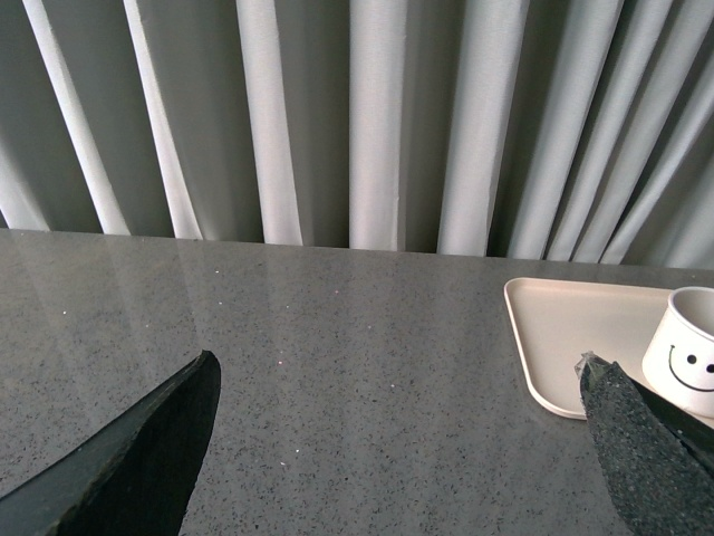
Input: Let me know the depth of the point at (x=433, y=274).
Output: It's 60.5 cm away.
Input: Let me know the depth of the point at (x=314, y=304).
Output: It's 53.9 cm away.
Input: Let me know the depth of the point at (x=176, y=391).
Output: It's 8.2 cm away.
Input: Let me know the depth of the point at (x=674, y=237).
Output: It's 63.3 cm away.
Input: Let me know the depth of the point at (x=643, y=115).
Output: It's 50.6 cm away.
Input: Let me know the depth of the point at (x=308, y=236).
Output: It's 66.6 cm away.
